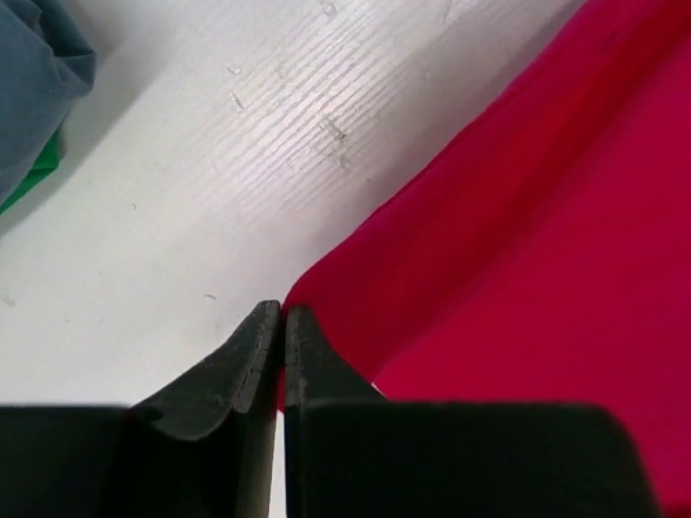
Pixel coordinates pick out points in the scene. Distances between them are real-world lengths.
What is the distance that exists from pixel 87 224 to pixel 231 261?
7.2cm

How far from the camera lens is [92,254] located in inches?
9.71

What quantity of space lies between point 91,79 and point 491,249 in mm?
169

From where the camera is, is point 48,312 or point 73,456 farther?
point 48,312

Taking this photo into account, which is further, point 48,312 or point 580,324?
point 48,312

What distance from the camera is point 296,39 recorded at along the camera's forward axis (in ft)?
0.669

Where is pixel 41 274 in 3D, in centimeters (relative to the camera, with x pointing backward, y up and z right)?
(-25.4, -0.8, -15.0)

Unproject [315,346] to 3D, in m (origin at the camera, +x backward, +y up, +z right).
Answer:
(-0.109, -0.018, -0.006)

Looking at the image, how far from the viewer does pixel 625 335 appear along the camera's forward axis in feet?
0.772

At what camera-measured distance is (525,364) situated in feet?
0.797

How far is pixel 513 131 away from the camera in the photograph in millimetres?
209

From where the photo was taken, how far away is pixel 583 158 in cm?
21.4

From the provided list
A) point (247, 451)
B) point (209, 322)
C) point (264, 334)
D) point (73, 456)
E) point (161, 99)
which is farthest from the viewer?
point (209, 322)

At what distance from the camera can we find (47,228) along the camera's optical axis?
9.65 inches

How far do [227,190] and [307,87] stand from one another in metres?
0.055

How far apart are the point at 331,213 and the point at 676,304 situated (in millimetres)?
146

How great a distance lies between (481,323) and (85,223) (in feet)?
0.610

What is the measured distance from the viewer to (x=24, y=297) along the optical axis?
0.260 m

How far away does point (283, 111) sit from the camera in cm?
21.4

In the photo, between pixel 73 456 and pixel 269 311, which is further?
pixel 269 311

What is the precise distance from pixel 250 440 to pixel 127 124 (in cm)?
18.9

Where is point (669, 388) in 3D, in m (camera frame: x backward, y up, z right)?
(-0.242, -0.056, 0.140)

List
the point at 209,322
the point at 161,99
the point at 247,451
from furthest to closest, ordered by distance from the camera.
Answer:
the point at 209,322 → the point at 161,99 → the point at 247,451
